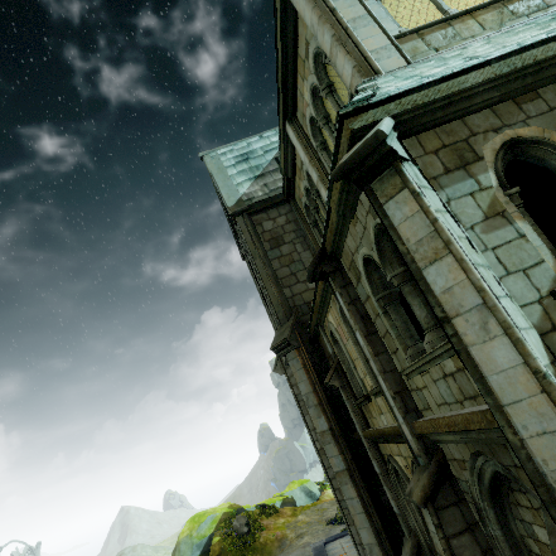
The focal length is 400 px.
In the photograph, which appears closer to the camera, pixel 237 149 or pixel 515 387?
pixel 515 387

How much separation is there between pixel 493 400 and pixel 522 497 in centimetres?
250

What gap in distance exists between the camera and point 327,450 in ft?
42.1

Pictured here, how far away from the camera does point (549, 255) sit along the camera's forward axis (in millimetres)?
4530

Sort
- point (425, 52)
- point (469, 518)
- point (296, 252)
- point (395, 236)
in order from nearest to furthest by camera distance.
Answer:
point (395, 236) → point (469, 518) → point (425, 52) → point (296, 252)

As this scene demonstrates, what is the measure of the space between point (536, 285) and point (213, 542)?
29.1 metres

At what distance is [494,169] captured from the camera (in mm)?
5010

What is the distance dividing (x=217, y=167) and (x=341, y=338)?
37.7ft

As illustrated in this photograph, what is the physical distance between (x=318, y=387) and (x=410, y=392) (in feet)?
21.5

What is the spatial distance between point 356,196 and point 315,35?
421 cm

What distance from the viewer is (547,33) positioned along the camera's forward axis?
559 centimetres

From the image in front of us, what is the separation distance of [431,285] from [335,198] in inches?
95.0

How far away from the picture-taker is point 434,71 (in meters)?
5.82

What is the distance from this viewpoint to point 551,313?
14.0 ft

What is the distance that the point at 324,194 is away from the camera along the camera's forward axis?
1137cm

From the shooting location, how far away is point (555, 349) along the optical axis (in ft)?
13.6

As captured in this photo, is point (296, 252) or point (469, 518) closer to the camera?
point (469, 518)

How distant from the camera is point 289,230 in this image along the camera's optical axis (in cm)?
1602

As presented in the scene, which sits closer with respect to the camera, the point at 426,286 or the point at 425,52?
the point at 426,286

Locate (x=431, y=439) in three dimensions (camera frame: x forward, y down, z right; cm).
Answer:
(670, 258, 242)

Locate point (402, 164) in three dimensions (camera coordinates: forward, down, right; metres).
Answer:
(4.72, -1.29, 1.39)

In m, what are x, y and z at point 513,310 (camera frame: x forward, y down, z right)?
(4.06, 0.31, 2.22)

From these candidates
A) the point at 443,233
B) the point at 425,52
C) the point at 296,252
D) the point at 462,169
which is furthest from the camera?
the point at 296,252
